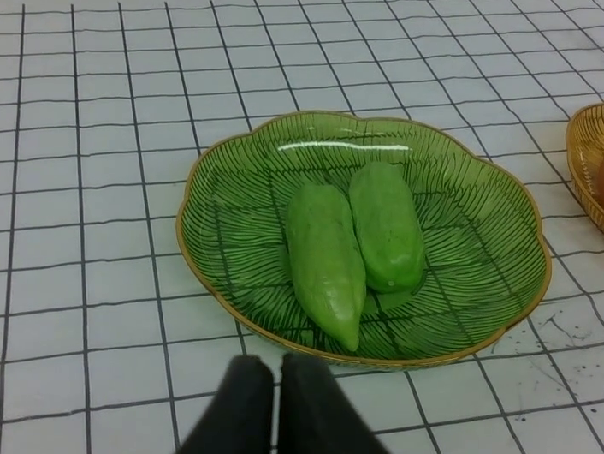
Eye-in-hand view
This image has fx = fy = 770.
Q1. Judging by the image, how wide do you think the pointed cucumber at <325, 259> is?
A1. Somewhere near 45 millimeters.

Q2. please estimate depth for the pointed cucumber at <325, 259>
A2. It's 476 millimeters away.

